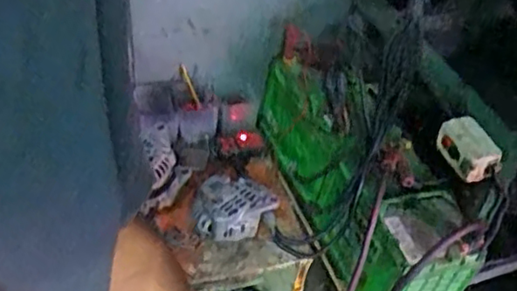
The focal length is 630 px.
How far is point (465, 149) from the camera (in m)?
1.041
